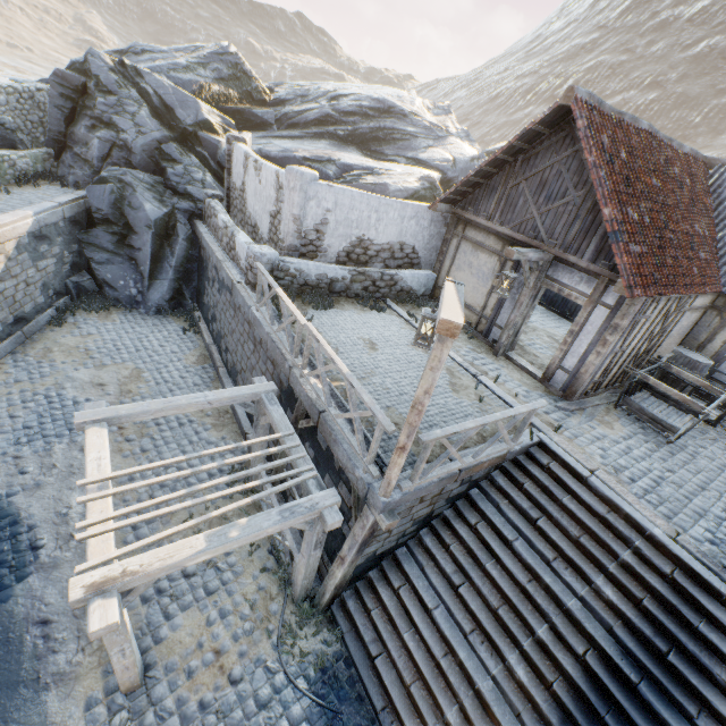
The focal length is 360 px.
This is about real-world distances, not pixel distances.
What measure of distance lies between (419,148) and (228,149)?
12.6 m

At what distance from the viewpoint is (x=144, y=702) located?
5.43 metres

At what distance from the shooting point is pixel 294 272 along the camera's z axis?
406 inches

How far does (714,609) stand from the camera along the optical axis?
527cm

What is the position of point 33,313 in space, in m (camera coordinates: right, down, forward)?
(-10.70, -1.60, 11.79)

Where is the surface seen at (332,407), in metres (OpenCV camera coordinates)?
(-0.54, 0.81, 6.57)

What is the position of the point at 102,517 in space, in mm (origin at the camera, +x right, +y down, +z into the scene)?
(-3230, 1921, 4504)

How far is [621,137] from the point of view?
26.4 feet

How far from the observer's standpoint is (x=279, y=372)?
865 centimetres

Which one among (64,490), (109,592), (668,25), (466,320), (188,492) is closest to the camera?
(109,592)

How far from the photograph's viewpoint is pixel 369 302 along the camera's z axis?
11.1 m

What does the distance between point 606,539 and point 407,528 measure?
11.0ft

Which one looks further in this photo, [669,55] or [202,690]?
[669,55]

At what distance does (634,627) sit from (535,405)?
3.53 metres

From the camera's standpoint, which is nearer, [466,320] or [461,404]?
[461,404]

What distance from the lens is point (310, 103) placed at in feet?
73.8

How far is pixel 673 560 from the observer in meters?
5.80

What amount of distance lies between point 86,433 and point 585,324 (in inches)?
395

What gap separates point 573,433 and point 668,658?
3.83 meters

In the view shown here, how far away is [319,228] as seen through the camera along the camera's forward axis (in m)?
10.4

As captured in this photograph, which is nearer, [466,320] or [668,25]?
[466,320]

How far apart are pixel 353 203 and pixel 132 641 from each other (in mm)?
10256

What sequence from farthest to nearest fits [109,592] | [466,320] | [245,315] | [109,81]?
[109,81]
[466,320]
[245,315]
[109,592]
